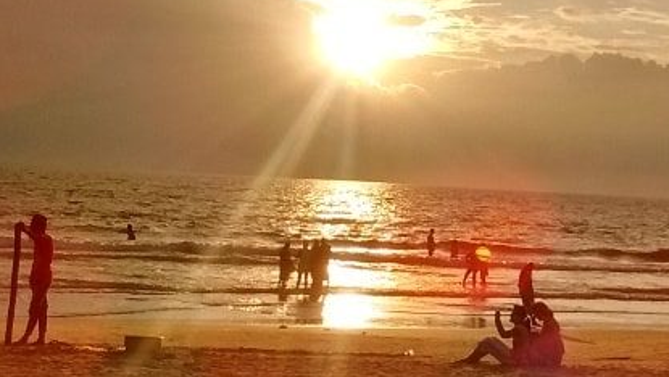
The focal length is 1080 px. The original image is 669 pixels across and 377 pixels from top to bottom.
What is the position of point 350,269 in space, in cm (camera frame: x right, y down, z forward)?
(74, 347, 4607)

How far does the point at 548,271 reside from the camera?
5099 centimetres

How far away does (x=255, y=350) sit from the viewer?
19.0 meters

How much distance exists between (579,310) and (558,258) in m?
27.4

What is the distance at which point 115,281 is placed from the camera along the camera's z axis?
35.7 meters

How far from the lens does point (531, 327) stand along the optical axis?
17320mm

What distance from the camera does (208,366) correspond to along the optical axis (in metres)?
16.1

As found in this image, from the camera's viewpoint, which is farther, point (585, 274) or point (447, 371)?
point (585, 274)

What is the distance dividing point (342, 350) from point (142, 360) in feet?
13.6

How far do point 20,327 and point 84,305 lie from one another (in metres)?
6.55

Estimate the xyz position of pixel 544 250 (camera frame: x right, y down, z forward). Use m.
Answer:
(13.34, 3.96, 67.61)

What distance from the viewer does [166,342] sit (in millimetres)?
20117

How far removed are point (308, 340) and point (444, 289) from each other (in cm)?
1811

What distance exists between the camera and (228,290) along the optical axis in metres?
35.1

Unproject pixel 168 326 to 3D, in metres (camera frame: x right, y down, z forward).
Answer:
(-3.63, 3.05, 24.33)

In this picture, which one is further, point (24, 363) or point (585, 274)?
point (585, 274)

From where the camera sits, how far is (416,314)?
1163 inches

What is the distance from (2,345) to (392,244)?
49018 mm

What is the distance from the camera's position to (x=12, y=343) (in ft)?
58.9

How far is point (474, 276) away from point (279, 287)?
8.81m
